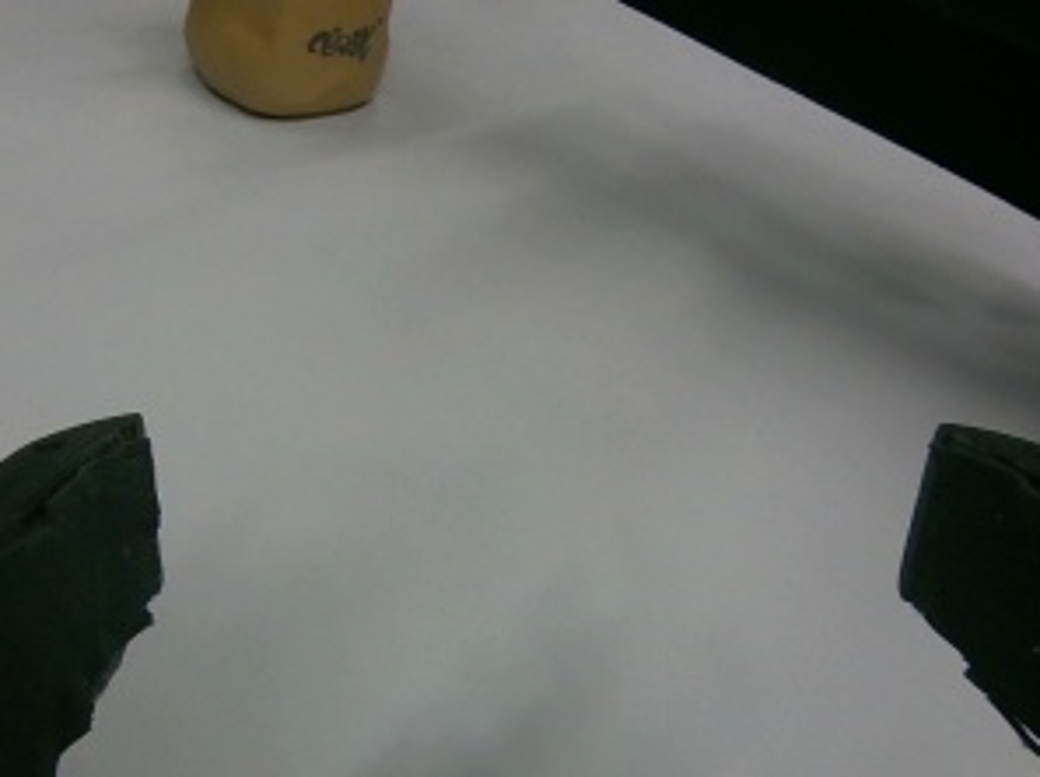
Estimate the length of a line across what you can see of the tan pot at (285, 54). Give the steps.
Physical size ≈ 8.1 cm
Opposite edges: (190, 59), (386, 59)
Apparent size = 386 - 190 = 196 px
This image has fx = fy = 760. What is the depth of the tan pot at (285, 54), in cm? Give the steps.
Distance from the camera = focal length × physical size / apparent size = 760 × 8.1 / 196 = 31.4 cm
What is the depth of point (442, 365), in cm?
23.5
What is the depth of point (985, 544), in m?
0.075
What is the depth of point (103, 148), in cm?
26.9
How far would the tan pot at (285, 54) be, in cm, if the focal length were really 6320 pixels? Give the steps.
Distance from the camera = focal length × physical size / apparent size = 6320 × 8.1 / 196 = 261.2 cm
